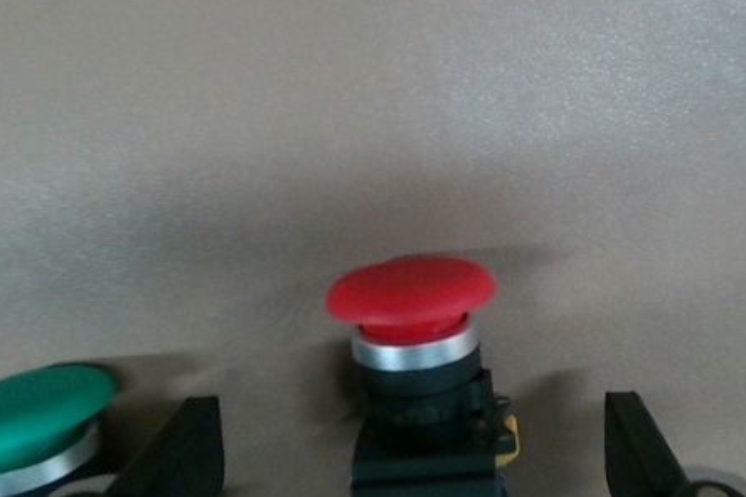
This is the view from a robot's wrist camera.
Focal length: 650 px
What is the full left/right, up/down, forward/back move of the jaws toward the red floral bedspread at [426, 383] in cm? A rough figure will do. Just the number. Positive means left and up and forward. Not found.
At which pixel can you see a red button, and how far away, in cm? [410, 337], 15 centimeters
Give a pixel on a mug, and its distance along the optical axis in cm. No mug in this image.
